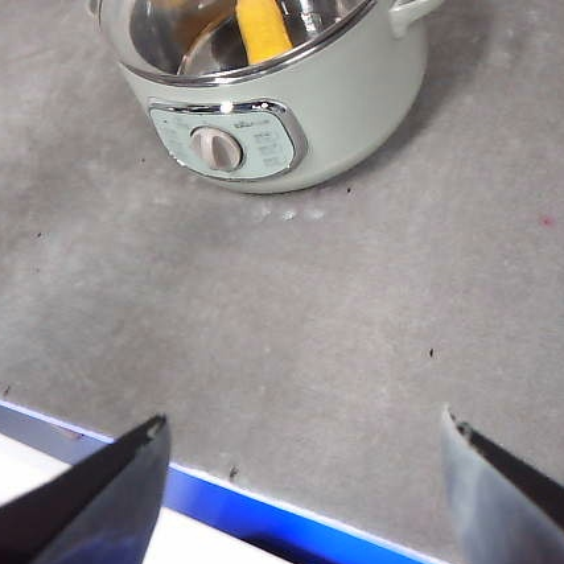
### From the wrist camera view, how far is the pot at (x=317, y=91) from the fingertips? Round it.
34 centimetres

